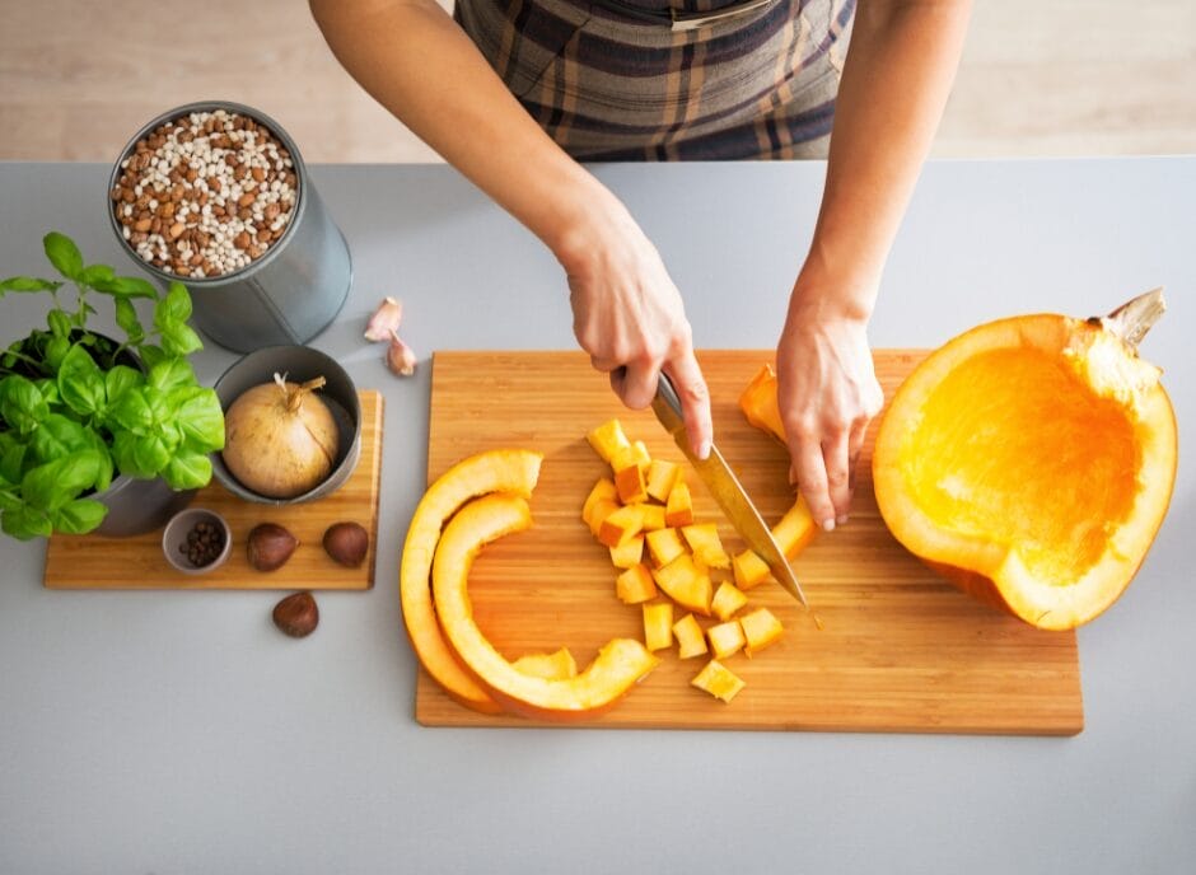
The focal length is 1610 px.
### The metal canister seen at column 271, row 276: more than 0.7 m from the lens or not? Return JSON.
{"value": true}

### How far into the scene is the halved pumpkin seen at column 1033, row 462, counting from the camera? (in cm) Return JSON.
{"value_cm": 111.7}

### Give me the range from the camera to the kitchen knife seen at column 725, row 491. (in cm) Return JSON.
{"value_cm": 107.4}

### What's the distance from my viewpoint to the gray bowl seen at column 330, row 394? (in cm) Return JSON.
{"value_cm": 110.6}

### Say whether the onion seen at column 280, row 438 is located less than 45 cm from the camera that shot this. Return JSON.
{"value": false}

